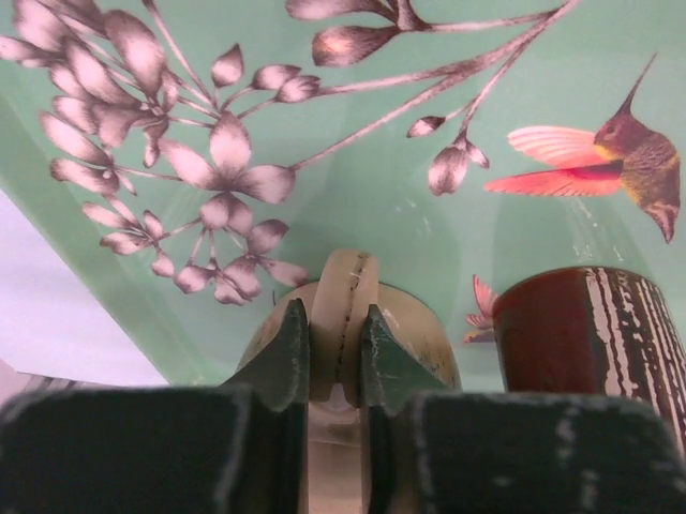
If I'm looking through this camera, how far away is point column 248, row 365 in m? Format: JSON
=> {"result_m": 0.090}
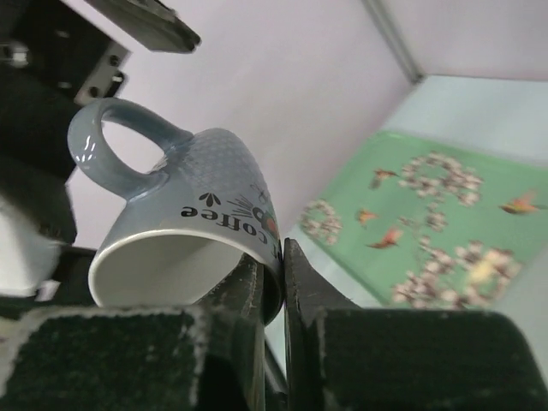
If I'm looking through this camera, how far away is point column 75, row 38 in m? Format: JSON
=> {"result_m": 0.171}
